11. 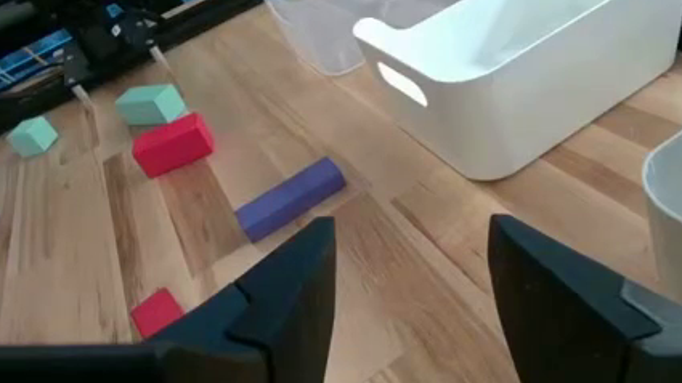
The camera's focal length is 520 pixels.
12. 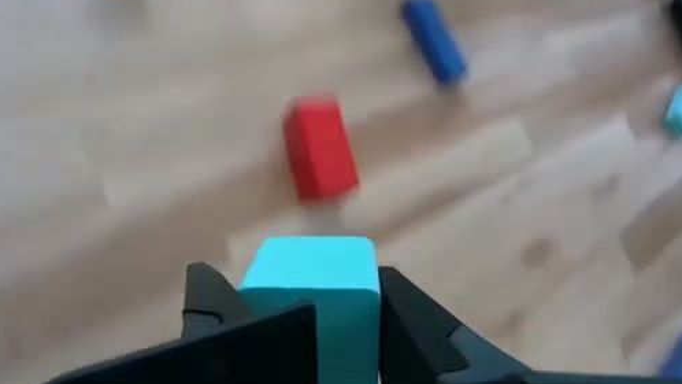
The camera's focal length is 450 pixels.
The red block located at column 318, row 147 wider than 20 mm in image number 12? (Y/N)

Y

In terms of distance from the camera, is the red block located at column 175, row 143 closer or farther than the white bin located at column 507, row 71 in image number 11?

farther

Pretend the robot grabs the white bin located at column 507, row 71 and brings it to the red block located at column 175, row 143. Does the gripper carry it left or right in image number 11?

left

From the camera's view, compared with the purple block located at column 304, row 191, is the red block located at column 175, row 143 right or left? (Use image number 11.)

left

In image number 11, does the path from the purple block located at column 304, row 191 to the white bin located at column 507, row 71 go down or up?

up

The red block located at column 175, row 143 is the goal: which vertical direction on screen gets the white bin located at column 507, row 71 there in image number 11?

down

